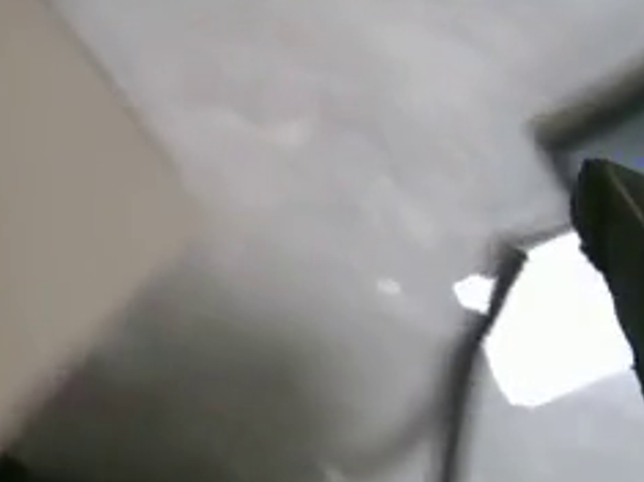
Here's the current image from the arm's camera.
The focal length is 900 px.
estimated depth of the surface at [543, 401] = 80.4 cm.
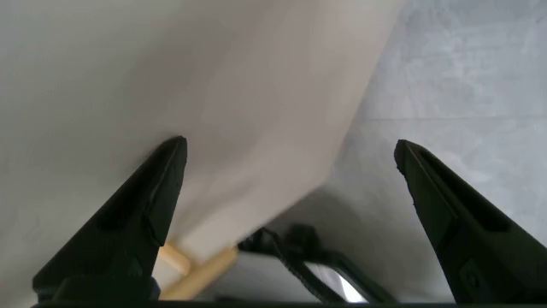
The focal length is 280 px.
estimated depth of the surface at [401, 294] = 66.3 cm.
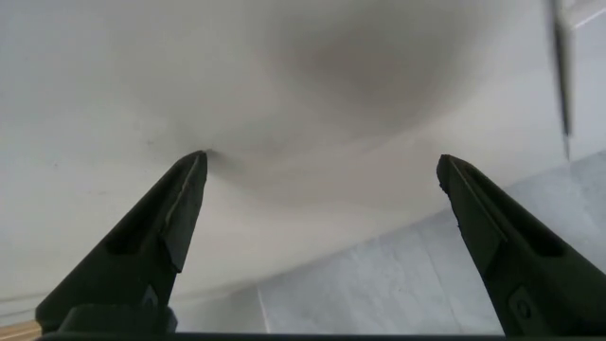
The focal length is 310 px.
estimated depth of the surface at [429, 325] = 64.1 cm.
